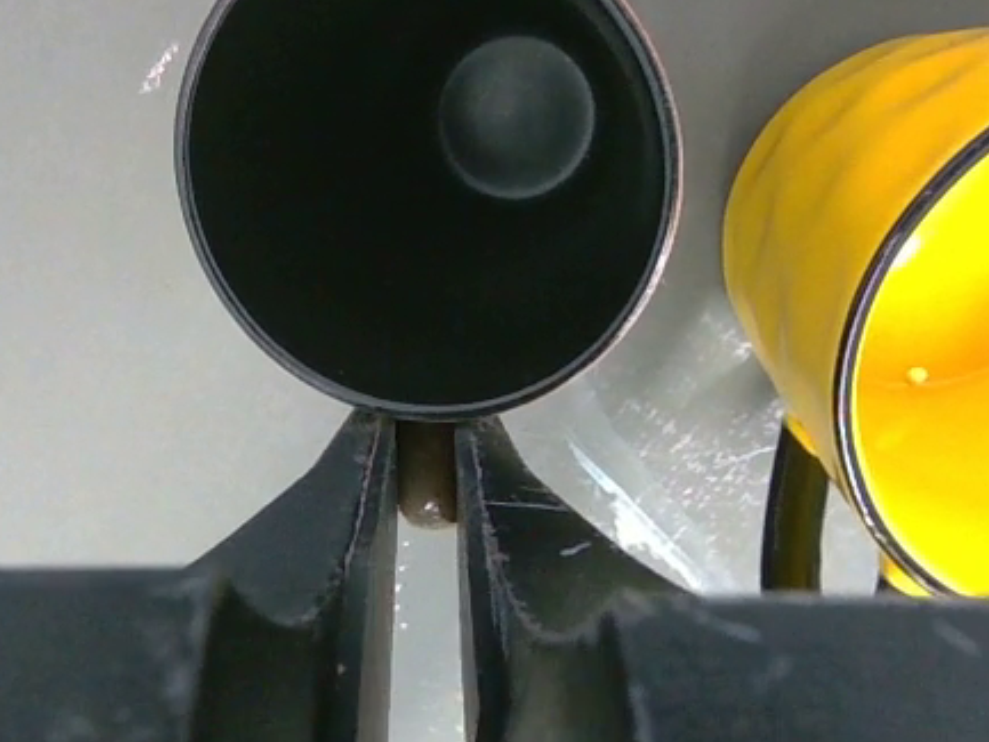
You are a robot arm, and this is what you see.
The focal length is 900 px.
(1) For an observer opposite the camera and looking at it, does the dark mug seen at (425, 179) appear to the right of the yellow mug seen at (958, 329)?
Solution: Yes.
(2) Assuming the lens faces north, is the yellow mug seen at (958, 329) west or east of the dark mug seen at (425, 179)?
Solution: East.
